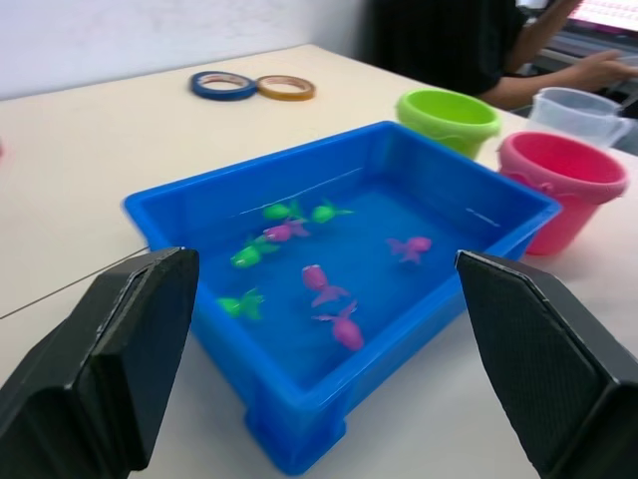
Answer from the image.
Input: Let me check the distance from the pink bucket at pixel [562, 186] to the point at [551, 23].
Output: 878 mm
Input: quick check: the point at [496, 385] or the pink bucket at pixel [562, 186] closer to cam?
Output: The point at [496, 385]
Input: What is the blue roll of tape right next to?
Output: It is right next to a brownish-yellow roll of tape.
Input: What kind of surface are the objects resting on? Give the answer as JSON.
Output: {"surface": "a pale, light-coloured tabletop"}
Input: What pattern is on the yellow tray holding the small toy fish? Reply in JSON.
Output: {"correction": "the tray holding the toy fish is blue, not yellow", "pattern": "none obvious, it looks plain"}
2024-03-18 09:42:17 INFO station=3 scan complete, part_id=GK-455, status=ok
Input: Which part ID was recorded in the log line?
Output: GK-455
